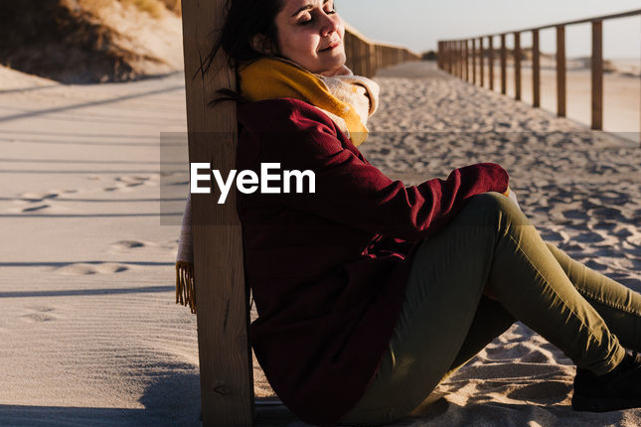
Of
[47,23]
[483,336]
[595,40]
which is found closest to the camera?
[483,336]

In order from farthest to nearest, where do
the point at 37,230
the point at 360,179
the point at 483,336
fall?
1. the point at 37,230
2. the point at 483,336
3. the point at 360,179

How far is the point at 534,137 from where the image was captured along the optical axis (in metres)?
8.77

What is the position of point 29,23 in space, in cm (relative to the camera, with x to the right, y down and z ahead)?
(-688, -451, 2060)

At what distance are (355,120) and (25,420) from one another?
113cm

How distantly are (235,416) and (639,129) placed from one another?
875 centimetres

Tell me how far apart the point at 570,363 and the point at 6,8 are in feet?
68.7

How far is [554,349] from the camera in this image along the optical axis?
2862 millimetres

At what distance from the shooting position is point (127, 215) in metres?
5.12

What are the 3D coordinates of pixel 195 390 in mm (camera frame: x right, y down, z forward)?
(-360, 511, 2539)

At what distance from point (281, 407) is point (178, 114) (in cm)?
1005

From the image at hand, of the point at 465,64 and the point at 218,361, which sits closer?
the point at 218,361

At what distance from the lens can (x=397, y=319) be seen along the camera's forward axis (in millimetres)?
1930

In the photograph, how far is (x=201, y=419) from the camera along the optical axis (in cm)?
226

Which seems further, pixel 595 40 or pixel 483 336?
pixel 595 40

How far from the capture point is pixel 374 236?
2.05m

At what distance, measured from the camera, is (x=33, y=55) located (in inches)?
797

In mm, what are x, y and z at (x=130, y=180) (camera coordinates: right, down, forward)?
(-1411, -251, 6506)

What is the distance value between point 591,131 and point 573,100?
5832 mm

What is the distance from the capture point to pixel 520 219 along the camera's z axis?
1.97m

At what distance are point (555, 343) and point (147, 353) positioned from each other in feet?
4.42

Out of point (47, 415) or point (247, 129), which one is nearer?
point (247, 129)

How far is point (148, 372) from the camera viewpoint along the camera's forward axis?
2.66 meters
